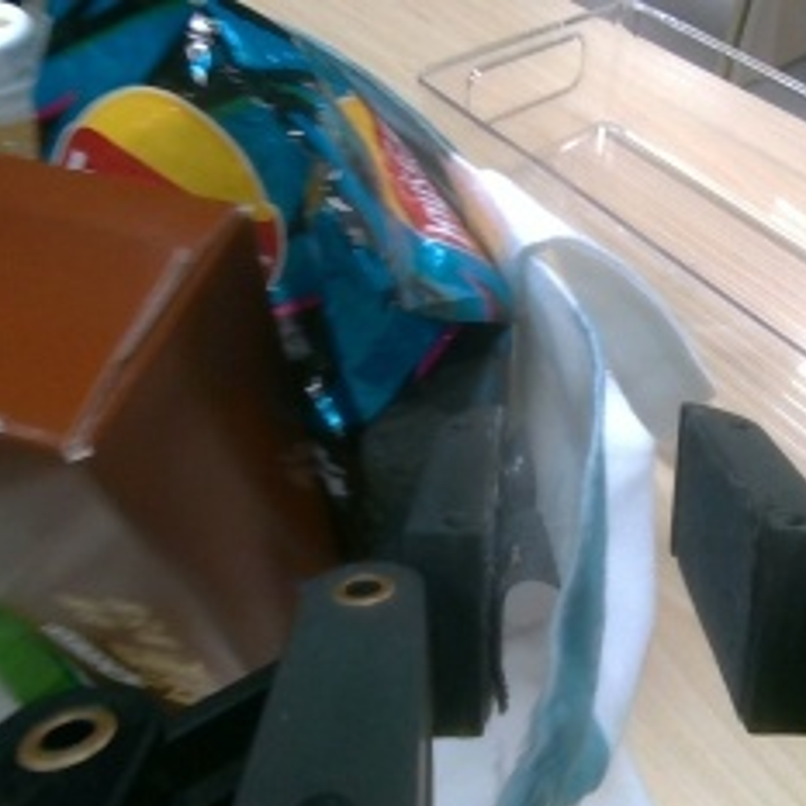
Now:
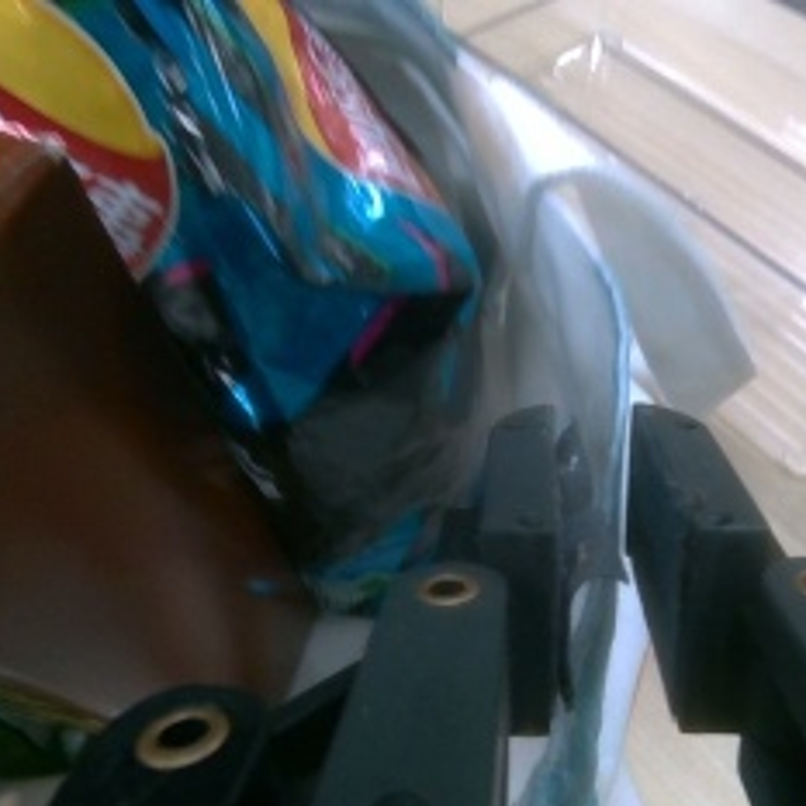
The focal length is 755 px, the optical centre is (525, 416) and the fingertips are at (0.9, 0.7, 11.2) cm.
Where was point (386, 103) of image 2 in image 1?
[440, 185]
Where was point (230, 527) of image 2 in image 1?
[288, 527]
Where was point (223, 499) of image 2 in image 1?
[296, 498]
